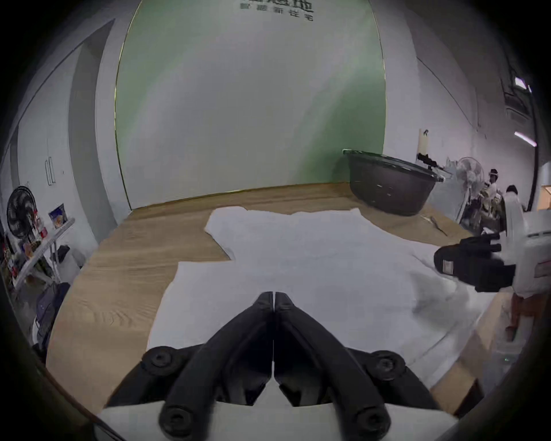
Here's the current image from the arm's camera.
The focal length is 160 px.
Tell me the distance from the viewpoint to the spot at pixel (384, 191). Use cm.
40.6 cm
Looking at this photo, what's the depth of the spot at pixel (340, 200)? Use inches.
20.0 in
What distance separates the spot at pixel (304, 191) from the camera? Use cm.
56.6 cm
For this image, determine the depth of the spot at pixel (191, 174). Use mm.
485 mm
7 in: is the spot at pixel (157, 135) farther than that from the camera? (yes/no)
yes
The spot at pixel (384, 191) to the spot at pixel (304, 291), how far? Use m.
0.390 m
